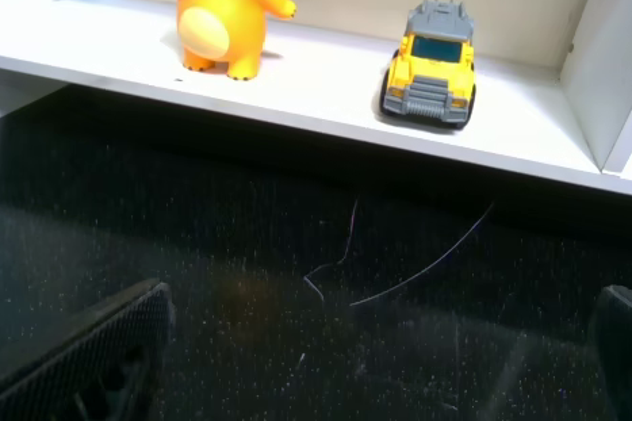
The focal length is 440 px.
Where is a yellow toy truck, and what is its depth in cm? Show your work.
Position in the image: (436, 61)
Endpoints: (394, 53), (473, 69)
Size in the image = √((473 - 394)² + (69 - 53)²) = 81 px
Actual size ≈ 5.4 cm
Distance from the camera = focal length · actual size / size in the image = 440 · 5.4 / 81 = 29.3 cm
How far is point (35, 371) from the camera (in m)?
0.064
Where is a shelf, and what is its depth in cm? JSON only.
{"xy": [337, 104], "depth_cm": 32.4}
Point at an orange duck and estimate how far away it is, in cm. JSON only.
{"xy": [221, 0], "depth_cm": 30.4}
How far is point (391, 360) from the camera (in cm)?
26.2
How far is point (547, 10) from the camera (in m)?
0.407
